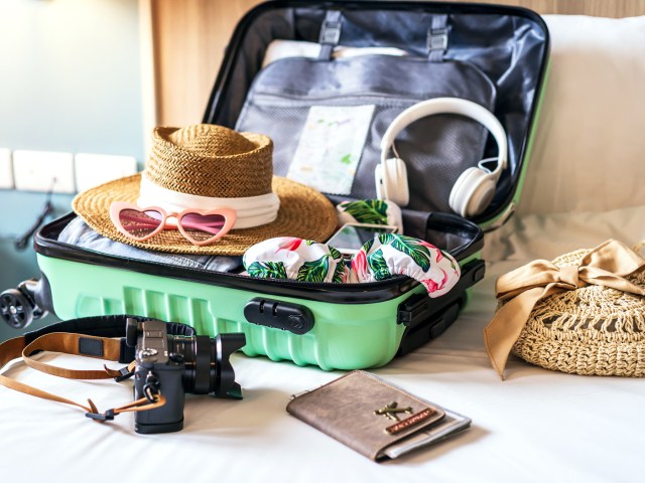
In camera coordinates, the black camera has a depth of 4 ft.
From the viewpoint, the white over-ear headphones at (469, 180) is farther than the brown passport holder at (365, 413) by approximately 1 ft.
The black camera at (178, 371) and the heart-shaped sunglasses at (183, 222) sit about 1 ft from each other.
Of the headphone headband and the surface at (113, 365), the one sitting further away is the headphone headband.
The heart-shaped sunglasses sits 5 ft from the camera.
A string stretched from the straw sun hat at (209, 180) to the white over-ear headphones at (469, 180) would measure 1 ft.
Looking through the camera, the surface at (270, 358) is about 5 ft away.
